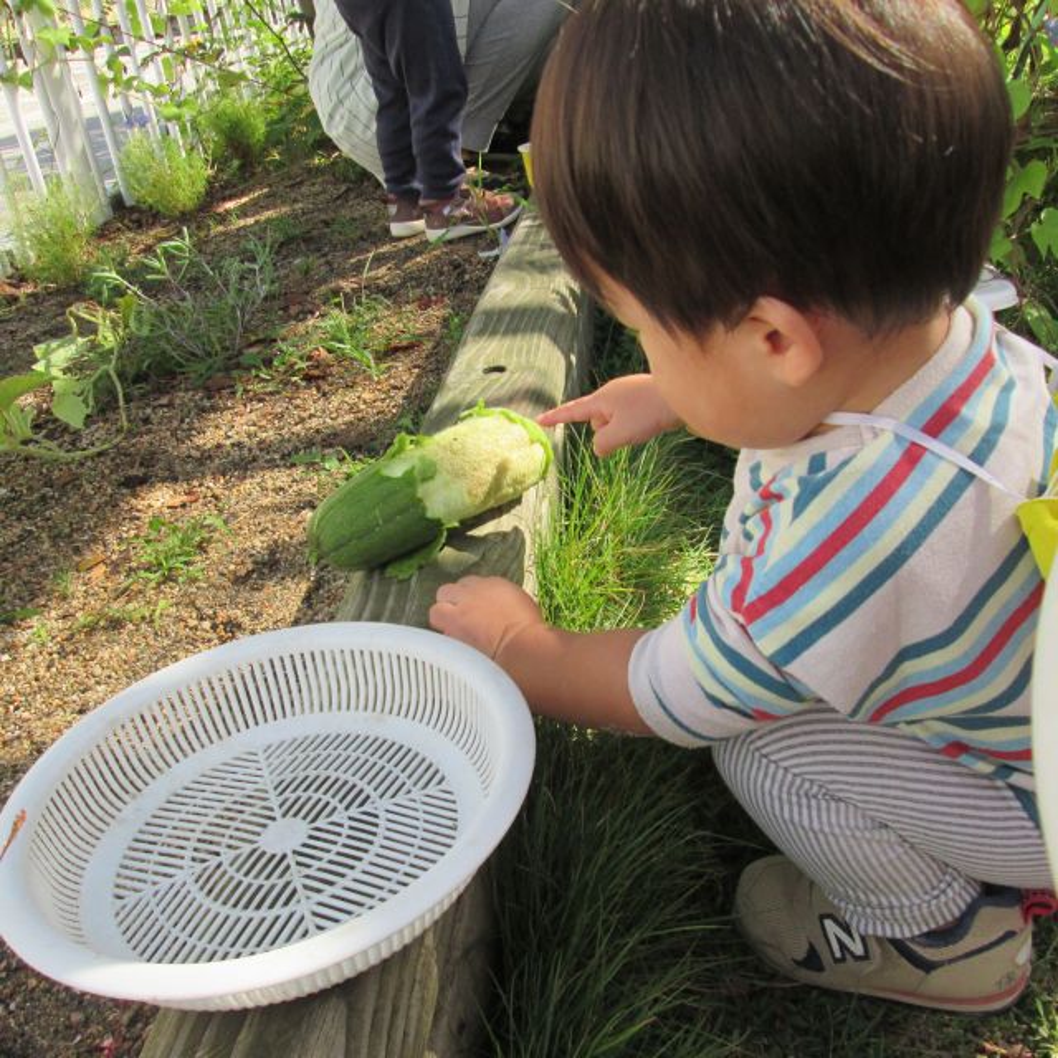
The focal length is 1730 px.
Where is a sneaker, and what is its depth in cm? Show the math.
Pixel: (886, 962)
Opposite edges: (738, 916), (1025, 972)
Size in the image = sqrt((1025 - 738)^2 + (972 - 916)^2) = 292 px
Real size: about 15.4 cm
Distance from the camera = focal length * real size / size in the image = 1730 * 15.4 / 292 = 91.2 cm
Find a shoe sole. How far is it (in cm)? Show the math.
Pixel: (915, 997)
Opposite edges: (756, 954), (1017, 1000)
Size in the image = sqrt((1017 - 756)^2 + (1000 - 954)^2) = 265 px
Real size: about 13.9 cm
Distance from the camera = focal length * real size / size in the image = 1730 * 13.9 / 265 = 90.7 cm
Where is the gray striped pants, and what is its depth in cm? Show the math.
Pixel: (881, 819)
Opposite edges: (713, 749), (1047, 888)
Size in the image = sqrt((1047 - 713)^2 + (888 - 749)^2) = 362 px
Real size: about 18.2 cm
Distance from the camera = focal length * real size / size in the image = 1730 * 18.2 / 362 = 87.0 cm
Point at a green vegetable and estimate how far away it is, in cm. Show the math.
Pixel: (428, 491)
Opposite edges: (311, 556), (543, 430)
Size in the image = sqrt((543 - 311)^2 + (556 - 430)^2) = 264 px
Real size: about 15.7 cm
Distance from the camera = focal length * real size / size in the image = 1730 * 15.7 / 264 = 102.9 cm
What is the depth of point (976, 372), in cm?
78.5
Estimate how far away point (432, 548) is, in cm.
103.0
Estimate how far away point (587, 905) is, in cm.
88.9
